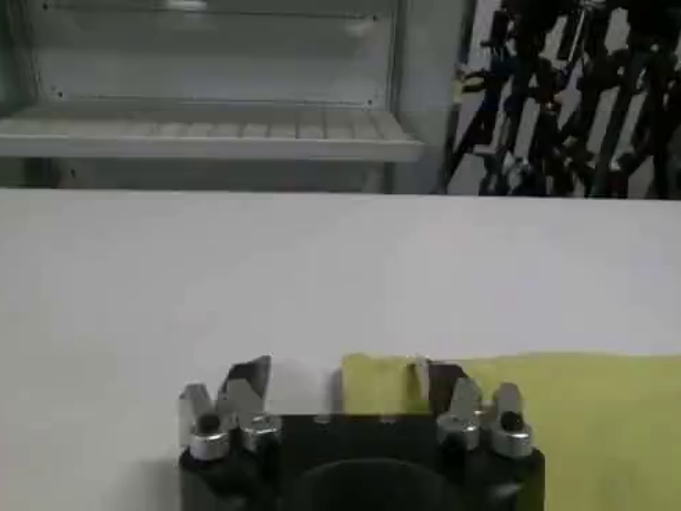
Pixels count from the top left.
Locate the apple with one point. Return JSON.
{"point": null}

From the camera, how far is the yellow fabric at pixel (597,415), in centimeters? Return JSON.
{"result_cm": 21.7}

